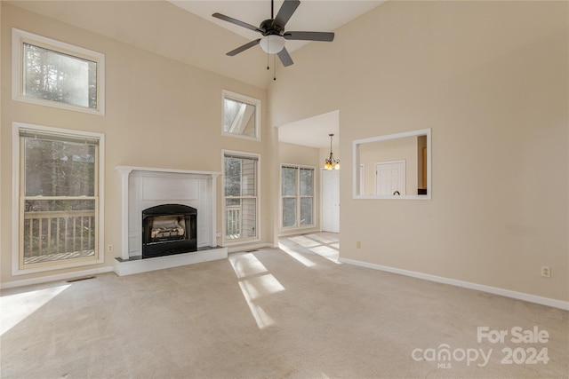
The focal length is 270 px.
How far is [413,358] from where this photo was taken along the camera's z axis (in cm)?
207

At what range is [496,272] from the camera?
340 centimetres

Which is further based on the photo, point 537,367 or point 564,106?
point 564,106

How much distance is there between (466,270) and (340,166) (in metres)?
2.49

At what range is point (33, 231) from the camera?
152 inches

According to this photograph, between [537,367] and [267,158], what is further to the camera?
[267,158]

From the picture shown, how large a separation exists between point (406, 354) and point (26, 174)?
5.02 m

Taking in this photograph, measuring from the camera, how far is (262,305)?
3047 millimetres

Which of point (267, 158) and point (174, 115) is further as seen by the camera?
point (267, 158)

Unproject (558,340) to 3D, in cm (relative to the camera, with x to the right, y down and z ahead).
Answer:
(232, 128, 233)

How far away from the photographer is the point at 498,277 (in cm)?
339

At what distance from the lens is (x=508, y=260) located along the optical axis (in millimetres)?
3326

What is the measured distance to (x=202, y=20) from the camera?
482cm

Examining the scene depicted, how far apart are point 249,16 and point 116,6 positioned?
2010mm

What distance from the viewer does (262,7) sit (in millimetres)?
4457

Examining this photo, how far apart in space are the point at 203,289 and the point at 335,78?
425 centimetres

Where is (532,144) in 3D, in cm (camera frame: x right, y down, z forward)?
(285, -52, 316)

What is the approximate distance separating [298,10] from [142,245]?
15.3 feet

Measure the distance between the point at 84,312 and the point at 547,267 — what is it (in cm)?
504

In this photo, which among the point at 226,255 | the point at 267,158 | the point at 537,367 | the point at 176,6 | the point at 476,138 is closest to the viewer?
the point at 537,367

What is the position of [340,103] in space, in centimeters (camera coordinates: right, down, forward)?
(104, -159, 506)

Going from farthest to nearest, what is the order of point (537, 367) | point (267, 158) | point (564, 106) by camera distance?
point (267, 158) > point (564, 106) > point (537, 367)

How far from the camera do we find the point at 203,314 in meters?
2.83
